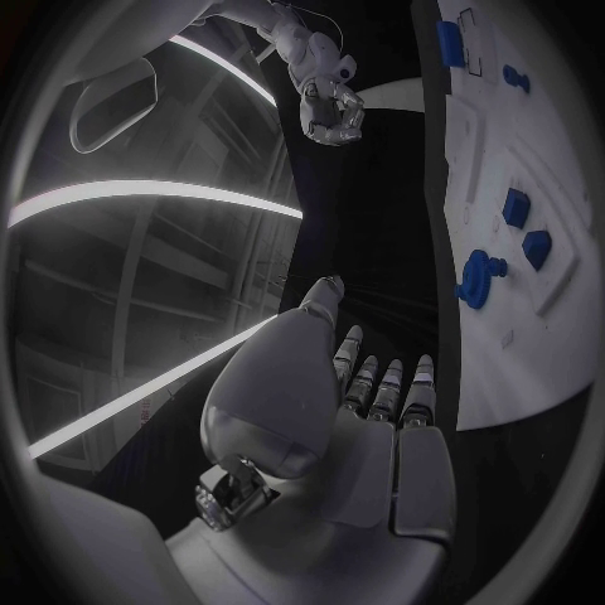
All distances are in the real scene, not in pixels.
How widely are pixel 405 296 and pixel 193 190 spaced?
1.807m

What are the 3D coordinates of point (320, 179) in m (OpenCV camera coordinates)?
(0.136, -0.857, 1.348)

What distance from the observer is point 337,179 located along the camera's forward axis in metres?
1.271

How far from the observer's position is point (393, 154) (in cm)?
86.9

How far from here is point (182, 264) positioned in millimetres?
1866

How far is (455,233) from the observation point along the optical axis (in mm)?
206

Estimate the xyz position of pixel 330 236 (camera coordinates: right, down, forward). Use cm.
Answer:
(24.1, -50.2, 156.2)

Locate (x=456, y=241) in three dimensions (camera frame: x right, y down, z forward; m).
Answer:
(0.239, -0.078, 0.202)

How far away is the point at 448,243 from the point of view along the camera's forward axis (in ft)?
0.839

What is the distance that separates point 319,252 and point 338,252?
0.610 feet

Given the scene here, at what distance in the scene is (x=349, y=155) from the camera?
104.5 cm

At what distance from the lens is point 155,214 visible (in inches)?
56.55

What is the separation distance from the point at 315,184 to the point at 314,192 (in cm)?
7.6

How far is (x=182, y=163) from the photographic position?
1.597 m

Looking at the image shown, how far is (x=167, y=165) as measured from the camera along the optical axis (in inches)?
56.30
